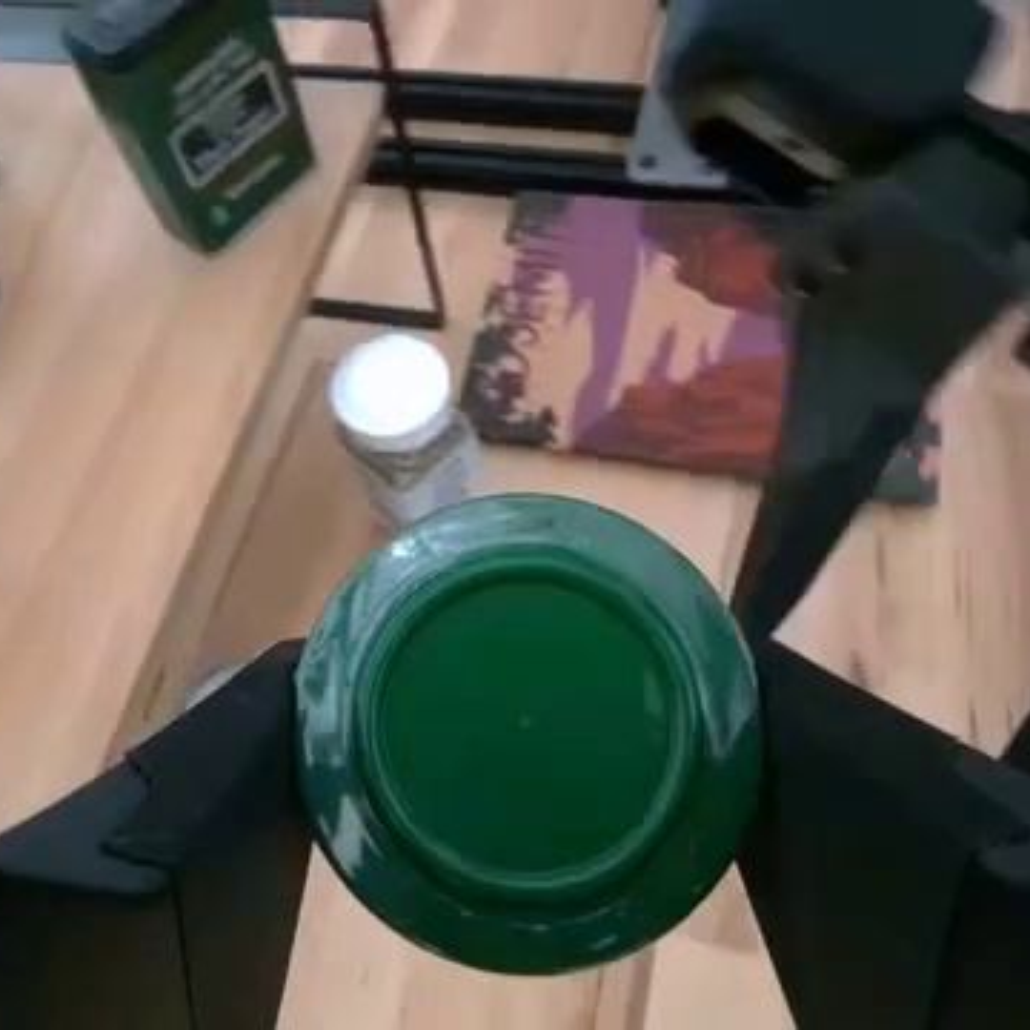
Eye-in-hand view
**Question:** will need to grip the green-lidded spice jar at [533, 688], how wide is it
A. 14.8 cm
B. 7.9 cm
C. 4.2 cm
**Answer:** C

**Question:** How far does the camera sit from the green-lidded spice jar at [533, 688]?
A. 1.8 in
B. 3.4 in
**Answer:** B

